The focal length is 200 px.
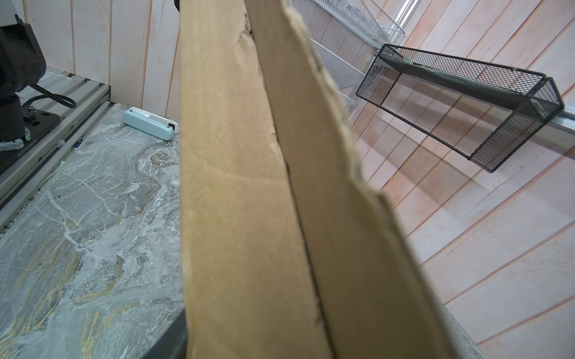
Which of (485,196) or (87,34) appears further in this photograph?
(87,34)

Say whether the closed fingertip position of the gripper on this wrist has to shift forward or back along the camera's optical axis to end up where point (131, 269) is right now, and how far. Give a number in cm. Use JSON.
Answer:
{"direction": "forward", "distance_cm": 14.1}

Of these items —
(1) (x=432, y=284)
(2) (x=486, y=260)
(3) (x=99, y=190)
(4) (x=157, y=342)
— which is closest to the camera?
(4) (x=157, y=342)

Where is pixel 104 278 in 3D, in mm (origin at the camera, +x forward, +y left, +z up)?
(219, 182, -105)

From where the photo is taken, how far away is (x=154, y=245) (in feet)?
0.881

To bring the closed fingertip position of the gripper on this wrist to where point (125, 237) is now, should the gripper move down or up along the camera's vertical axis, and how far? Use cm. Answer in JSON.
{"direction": "down", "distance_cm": 2.5}

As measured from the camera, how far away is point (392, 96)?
0.637 m

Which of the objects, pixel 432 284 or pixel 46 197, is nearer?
pixel 46 197

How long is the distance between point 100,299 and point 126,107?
0.442m

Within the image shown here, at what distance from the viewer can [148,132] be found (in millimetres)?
450

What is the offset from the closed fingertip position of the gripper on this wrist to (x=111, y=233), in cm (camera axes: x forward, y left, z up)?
(16.3, 20.5, -1.9)

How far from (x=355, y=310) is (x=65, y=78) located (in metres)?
0.718

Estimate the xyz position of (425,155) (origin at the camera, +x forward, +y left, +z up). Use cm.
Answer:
(53.5, -40.5, 5.0)

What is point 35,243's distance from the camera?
0.710 ft

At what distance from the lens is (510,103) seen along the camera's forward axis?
1.161ft

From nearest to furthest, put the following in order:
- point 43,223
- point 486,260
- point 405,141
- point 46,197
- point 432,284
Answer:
1. point 43,223
2. point 46,197
3. point 486,260
4. point 432,284
5. point 405,141

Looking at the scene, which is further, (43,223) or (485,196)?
(485,196)

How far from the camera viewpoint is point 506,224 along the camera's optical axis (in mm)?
391

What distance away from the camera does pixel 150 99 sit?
0.587 metres

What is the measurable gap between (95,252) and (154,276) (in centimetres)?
7.1

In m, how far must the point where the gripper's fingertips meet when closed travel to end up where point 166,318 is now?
0.189

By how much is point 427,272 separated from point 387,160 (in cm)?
29.7

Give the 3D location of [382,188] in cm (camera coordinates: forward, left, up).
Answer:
(61.5, -33.4, -3.6)

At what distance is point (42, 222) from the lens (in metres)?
0.233

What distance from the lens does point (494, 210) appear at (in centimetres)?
40.9

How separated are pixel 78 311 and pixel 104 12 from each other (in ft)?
1.920
